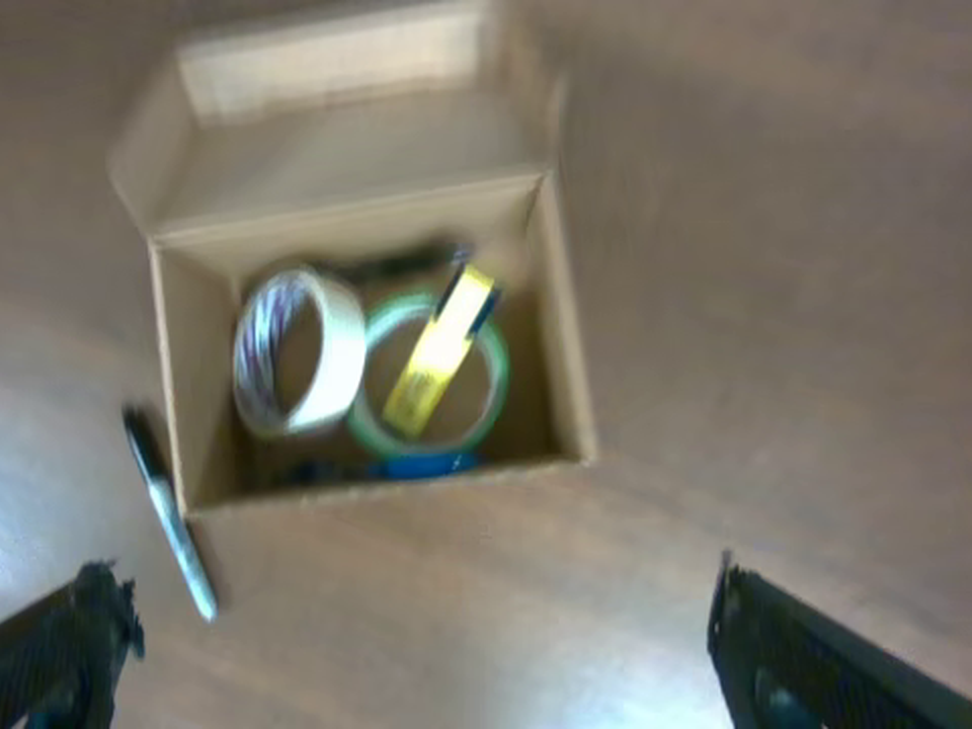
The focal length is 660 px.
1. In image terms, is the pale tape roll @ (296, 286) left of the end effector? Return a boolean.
true
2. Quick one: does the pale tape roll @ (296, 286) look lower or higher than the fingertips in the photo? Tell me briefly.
In the photo, the pale tape roll @ (296, 286) appears higher than the fingertips.
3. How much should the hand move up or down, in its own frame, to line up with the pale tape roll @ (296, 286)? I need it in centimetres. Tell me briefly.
It's 4.4 cm down in the gripper's frame.
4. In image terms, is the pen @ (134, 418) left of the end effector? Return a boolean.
true
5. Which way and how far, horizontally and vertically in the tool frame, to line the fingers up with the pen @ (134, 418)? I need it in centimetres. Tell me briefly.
It's 18.1 cm left and 12.8 cm down.
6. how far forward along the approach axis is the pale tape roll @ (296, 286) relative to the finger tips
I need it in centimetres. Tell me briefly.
I'd say 28.4 cm.
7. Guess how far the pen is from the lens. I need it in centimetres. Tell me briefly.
Maybe 40.6 cm.
